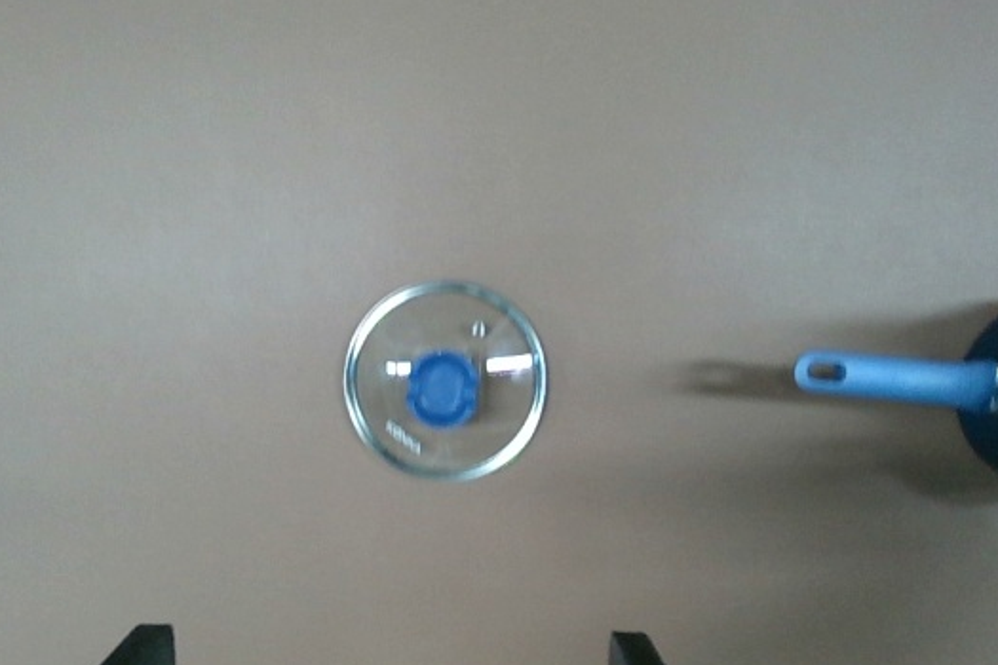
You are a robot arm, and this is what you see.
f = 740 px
true width of the lid @ x=447, y=382: 17.4 cm
